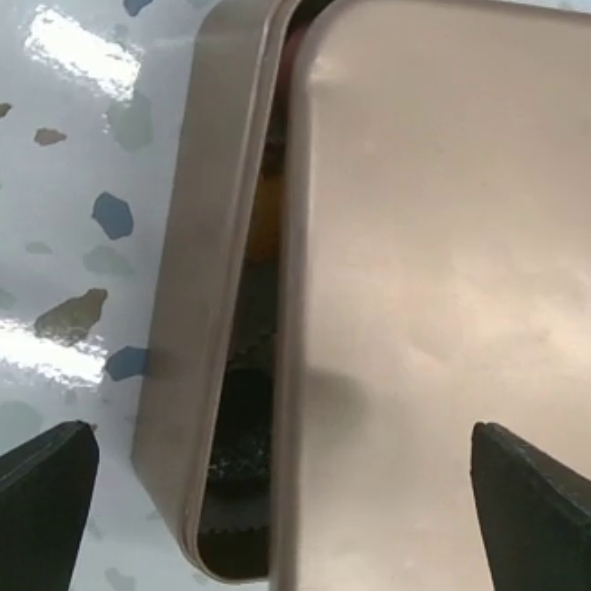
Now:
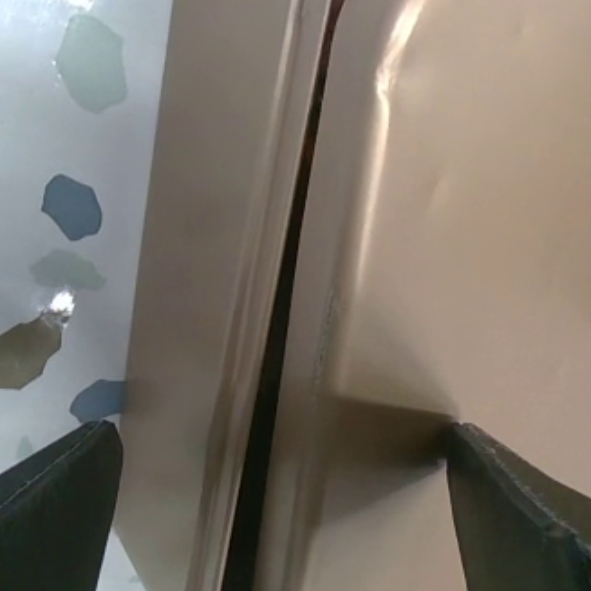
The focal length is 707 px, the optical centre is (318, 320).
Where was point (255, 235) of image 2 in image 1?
[229, 219]
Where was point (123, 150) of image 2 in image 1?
[150, 178]
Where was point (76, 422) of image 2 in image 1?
[109, 377]
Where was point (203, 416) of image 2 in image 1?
[195, 350]
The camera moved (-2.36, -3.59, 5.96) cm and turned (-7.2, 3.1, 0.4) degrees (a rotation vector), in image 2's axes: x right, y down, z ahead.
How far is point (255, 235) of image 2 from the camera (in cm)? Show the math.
Match in image 1: (229, 219)
Lens distortion: small
Corrected for the turn = (229, 219) rotated by (7.2, -3.1, -0.4) degrees = (186, 126)
Parallax in y = 126 - 235 = -109 px
Pixels from centre = 126 - 320 = -194 px
Depth = (focal length * move down - pixels from centre * move ahead) / parallax = (707 * (-3.59) - (-194) * 5.96) / (-109) = (-2538.13 - (-1156.24)) / (-109) = -1381.89 / (-109) = 12.7 cm
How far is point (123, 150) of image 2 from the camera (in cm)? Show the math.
Match in image 1: (150, 178)
Lens distortion: small
Corrected for the turn = (150, 178) rotated by (7.2, -3.1, -0.4) degrees = (101, 81)
Parallax in y = 81 - 150 = -69 px
Pixels from centre = 81 - 320 = -239 px
Depth = (focal length * move down - pixels from centre * move ahead) / parallax = (707 * (-3.59) - (-239) * 5.96) / (-69) = (-2538.13 - (-1424.44)) / (-69) = -1113.69 / (-69) = 16.1 cm
